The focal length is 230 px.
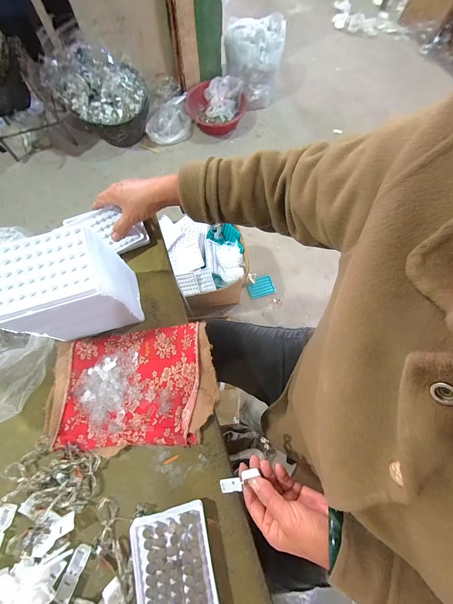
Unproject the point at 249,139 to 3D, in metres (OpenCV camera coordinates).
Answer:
(0.139, -0.990, 1.421)

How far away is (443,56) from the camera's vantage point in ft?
5.076

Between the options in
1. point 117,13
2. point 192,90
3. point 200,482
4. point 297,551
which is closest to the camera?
point 297,551

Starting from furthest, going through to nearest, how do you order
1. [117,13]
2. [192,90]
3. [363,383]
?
[192,90], [117,13], [363,383]

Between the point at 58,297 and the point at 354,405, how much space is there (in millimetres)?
310

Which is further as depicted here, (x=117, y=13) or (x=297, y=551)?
(x=117, y=13)

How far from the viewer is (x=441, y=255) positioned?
0.461ft

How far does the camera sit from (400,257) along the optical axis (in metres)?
0.156

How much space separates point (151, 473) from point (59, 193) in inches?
56.50

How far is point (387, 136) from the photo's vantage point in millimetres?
183

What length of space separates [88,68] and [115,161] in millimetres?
408

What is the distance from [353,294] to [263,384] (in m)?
0.339

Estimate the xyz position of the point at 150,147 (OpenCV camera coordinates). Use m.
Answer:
(-0.444, -0.907, 1.369)

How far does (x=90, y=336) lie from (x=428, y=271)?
41.8 cm

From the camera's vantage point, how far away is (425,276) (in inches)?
5.80

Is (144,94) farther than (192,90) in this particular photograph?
No

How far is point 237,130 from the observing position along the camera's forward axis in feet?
4.608

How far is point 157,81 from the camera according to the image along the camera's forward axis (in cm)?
135.0

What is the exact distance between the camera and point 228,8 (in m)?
1.458

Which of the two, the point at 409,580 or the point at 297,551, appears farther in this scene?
the point at 297,551

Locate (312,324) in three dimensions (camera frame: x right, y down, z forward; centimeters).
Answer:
(41.6, 11.0, 112.4)

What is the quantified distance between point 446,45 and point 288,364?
2.478m

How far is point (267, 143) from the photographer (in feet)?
4.762
